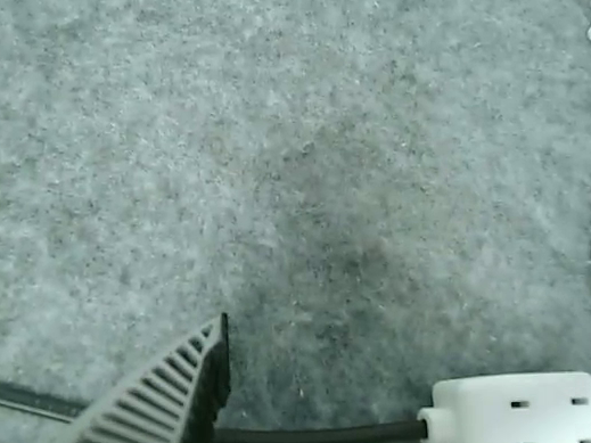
depth at the point at [549, 76] = 9.2 inches
the point at [524, 16] depth from viewpoint = 9.5 inches
depth difference (the point at [522, 433] farther than the point at [199, 363]) = 1.7 inches
camera depth of the point at [309, 394] = 6.1 inches
the point at [361, 382] distance from lens = 6.3 inches
depth at the point at [133, 66] = 7.0 inches
